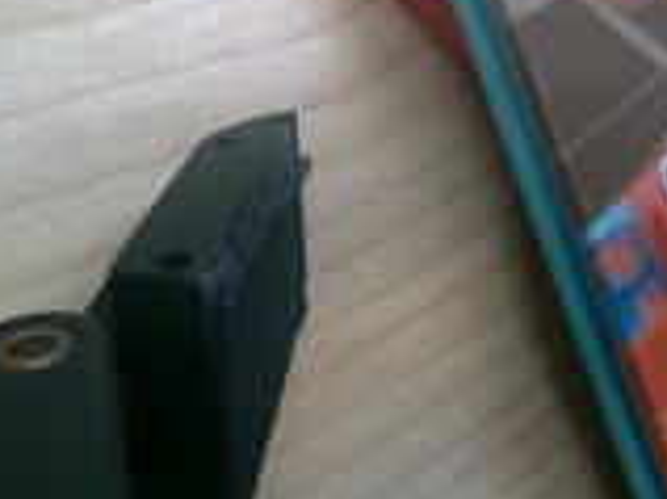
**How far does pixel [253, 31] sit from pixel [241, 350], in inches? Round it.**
roughly 2 inches

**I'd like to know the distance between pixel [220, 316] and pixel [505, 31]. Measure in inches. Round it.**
roughly 2 inches

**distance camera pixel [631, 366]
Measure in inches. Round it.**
roughly 4 inches

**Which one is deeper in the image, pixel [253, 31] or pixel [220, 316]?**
pixel [253, 31]

